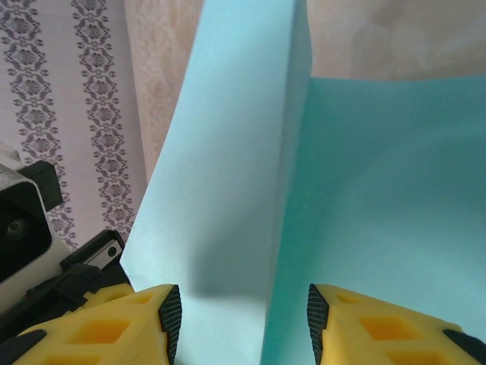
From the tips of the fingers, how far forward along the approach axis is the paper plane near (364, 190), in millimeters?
46

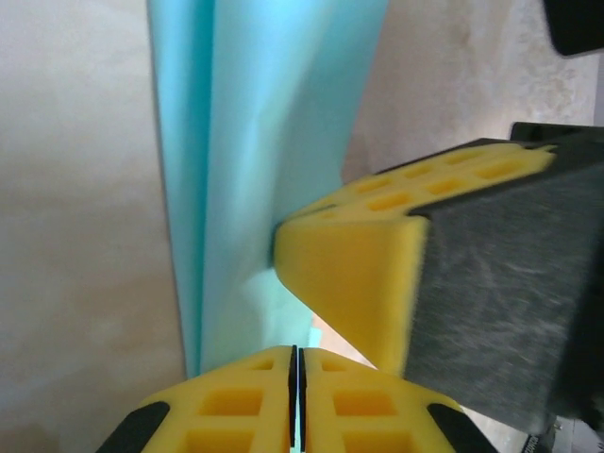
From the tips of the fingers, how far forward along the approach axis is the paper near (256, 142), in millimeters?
15

